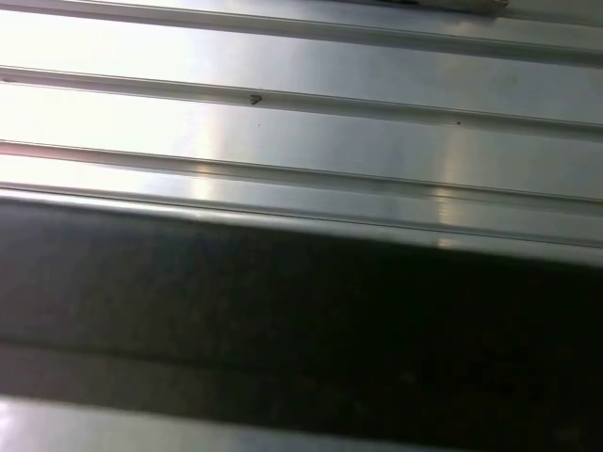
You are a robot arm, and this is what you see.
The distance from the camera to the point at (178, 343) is 19.0 centimeters.
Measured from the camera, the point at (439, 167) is 19.9 centimeters away.
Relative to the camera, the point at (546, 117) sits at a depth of 19.9 centimeters.
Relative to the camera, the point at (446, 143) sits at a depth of 20.0 centimeters.
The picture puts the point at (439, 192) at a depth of 19.9 centimeters.
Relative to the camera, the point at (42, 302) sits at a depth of 19.1 centimeters.
